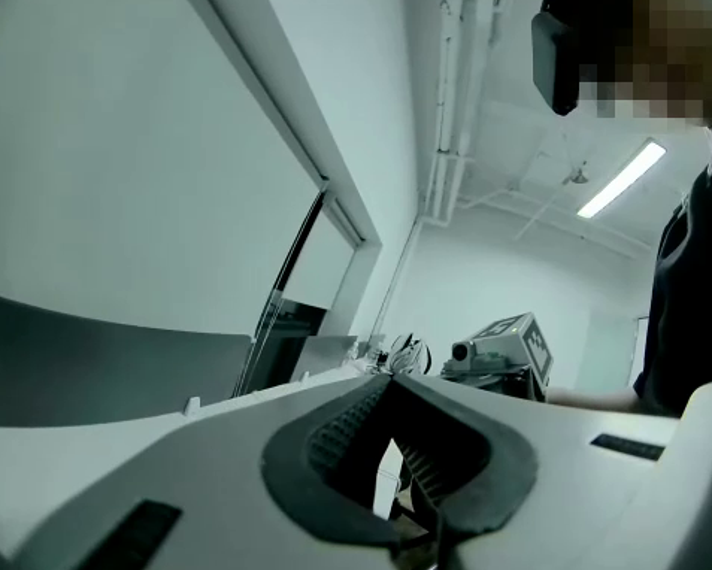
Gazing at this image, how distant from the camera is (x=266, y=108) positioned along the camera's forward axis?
61.4 centimetres

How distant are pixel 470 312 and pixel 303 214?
255.2cm

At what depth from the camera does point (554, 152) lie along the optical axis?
170.0cm

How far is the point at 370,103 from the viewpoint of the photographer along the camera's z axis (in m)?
0.880

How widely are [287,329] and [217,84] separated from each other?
131.5 cm

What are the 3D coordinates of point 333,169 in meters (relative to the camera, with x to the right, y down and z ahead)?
(-0.115, -0.536, 0.978)

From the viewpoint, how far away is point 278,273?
1026 millimetres

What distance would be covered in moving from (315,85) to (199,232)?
0.575m

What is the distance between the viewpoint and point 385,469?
2.040 ft

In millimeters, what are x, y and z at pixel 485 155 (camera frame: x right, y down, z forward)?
(1592, -1616, 2260)

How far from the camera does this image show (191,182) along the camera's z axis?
528 mm

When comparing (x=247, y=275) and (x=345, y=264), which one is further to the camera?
(x=345, y=264)

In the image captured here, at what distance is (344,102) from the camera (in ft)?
2.347

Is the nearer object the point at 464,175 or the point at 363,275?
the point at 363,275

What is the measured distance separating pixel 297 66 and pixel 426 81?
131.6 cm

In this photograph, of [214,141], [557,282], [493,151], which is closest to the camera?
[214,141]

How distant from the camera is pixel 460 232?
295.8cm

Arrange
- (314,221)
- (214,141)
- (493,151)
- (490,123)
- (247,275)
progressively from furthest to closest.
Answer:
(493,151) > (490,123) > (314,221) > (247,275) > (214,141)

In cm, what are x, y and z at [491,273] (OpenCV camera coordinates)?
(185.9, -13.4, 275.7)

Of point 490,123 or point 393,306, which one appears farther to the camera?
point 393,306

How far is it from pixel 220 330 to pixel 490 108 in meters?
2.804

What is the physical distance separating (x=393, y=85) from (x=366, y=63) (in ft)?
1.202

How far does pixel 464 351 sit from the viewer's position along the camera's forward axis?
22.8 cm
